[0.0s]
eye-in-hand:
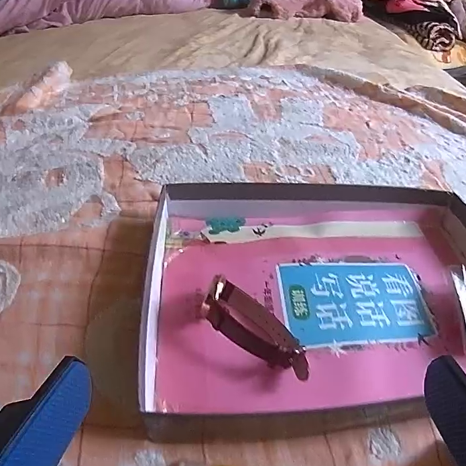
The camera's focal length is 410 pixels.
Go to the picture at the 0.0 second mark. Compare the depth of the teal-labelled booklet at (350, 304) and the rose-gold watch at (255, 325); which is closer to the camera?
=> The nearer one is the rose-gold watch.
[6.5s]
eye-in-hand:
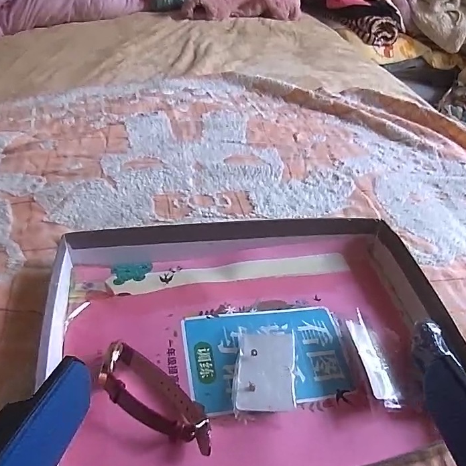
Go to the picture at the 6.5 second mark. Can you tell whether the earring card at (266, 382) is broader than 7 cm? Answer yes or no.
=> no
